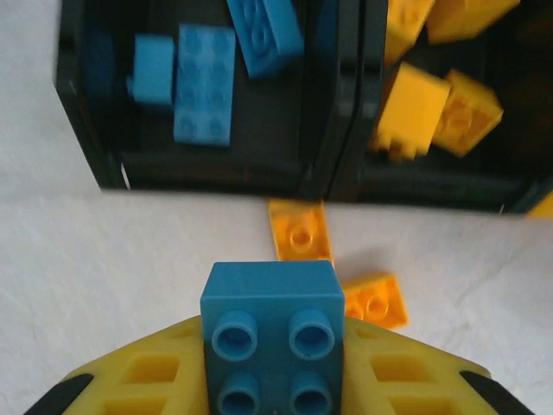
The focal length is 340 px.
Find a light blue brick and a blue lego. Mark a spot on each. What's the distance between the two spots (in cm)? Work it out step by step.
Light blue brick: pixel (265, 23), depth ≈ 18.3 cm
Blue lego: pixel (273, 315), depth ≈ 7.2 cm
Difference in the image plane ≈ 12.3 cm
Depth difference = 18.3 - 7.2 = 11.1 cm
Distance = √(difference in the image plane² + depth difference²) = √(12.3² + 11.1²) = 16.6 cm
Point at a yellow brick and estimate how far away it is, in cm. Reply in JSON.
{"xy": [473, 111], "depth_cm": 19.5}
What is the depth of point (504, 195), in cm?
18.7
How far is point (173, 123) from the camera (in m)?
0.205
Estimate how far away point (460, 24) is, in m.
0.199
